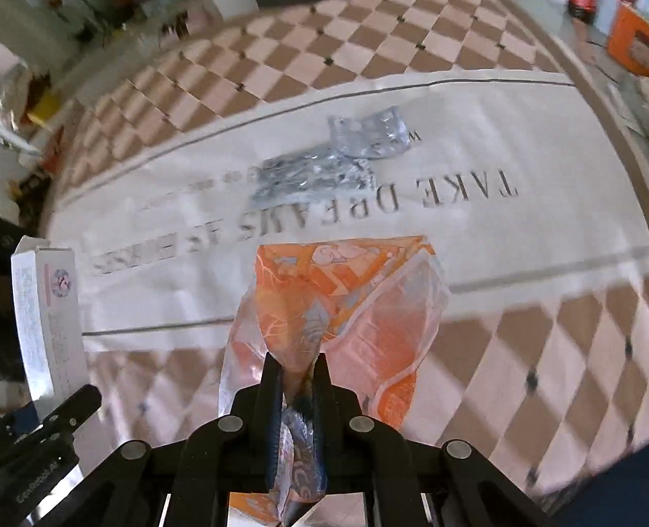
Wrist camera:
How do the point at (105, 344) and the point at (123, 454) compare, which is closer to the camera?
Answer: The point at (123, 454)
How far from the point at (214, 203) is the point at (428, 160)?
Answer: 219mm
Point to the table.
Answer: (527, 343)
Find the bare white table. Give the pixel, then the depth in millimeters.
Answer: The camera can't see the bare white table from here.
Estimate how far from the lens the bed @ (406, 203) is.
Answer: I don't see the bed anywhere in the frame.
